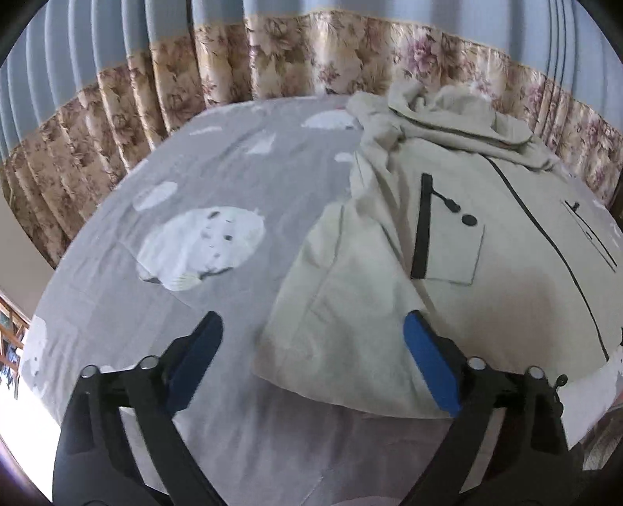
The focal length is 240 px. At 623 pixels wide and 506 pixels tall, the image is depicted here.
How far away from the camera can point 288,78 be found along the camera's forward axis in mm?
564

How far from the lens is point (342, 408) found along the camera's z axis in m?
0.100

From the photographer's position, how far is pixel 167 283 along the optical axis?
0.504ft

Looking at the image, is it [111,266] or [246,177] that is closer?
[111,266]

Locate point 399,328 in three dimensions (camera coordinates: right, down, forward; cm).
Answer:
(4.5, 3.8, 11.3)

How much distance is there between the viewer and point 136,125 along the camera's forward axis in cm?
56.3

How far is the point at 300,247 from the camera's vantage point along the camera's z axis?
169 mm

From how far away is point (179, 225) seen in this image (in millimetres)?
198

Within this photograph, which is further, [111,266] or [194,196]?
[194,196]

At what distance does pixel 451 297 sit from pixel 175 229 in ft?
0.750

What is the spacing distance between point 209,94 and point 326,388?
2.323 feet

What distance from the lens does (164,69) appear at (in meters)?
0.425

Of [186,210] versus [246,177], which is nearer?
[186,210]

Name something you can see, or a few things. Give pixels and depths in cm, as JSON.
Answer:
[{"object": "large beige jacket", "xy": [448, 241], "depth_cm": 17.0}, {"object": "grey bed sheet", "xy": [194, 174], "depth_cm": 26.2}]

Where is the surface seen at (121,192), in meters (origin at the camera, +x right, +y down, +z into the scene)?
(-0.273, -0.086, 0.260)

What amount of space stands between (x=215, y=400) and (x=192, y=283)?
0.083 m

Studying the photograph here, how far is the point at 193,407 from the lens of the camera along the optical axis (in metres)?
0.098

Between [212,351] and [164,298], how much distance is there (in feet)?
0.253
